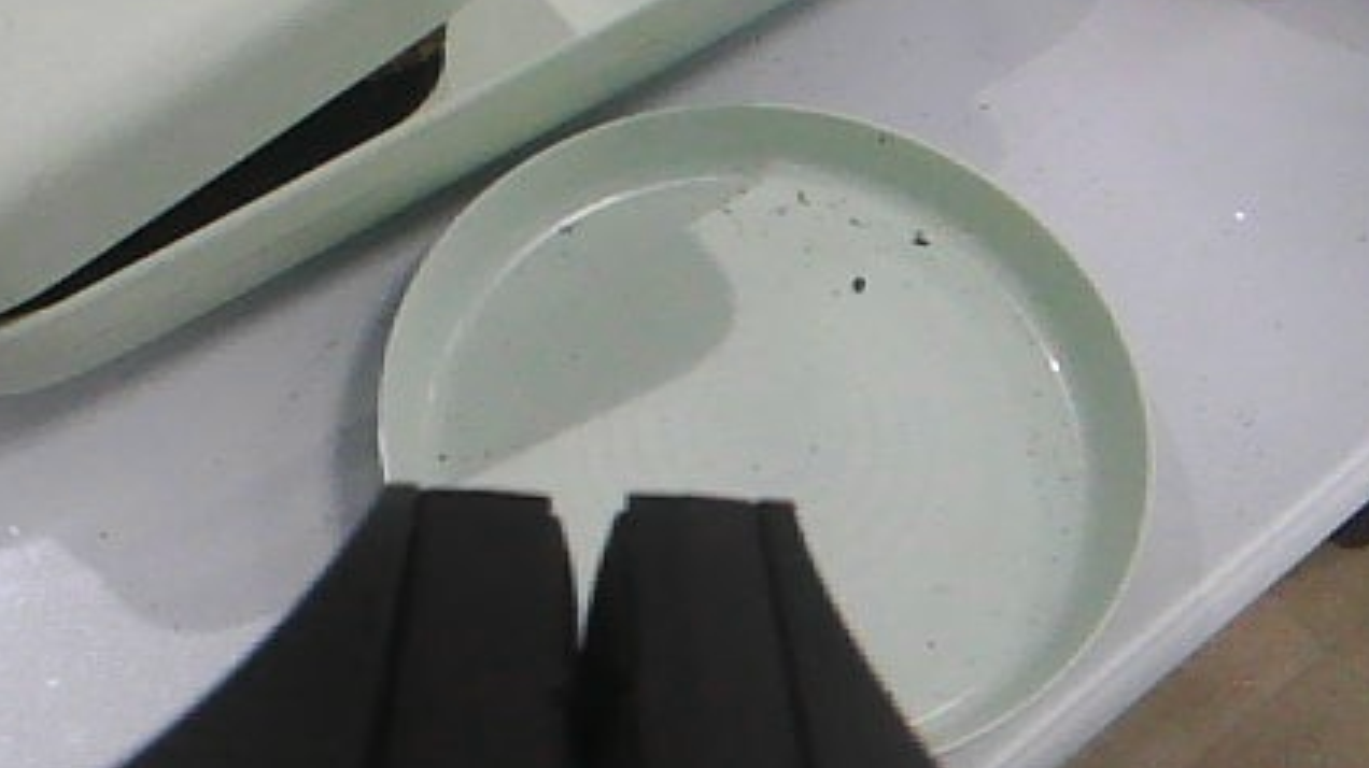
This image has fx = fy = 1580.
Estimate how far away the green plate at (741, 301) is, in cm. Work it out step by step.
Actual size ≈ 18.3 cm
Edges: (463, 217), (1135, 547)
Apparent size = sqrt((1135 - 463)^2 + (547 - 217)^2) = 749 px
Depth = focal length * actual size / apparent size = 1580 * 18.3 / 749 = 38.6 cm
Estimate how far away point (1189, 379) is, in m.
0.410
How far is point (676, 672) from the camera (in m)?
0.092
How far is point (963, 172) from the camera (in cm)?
42.2
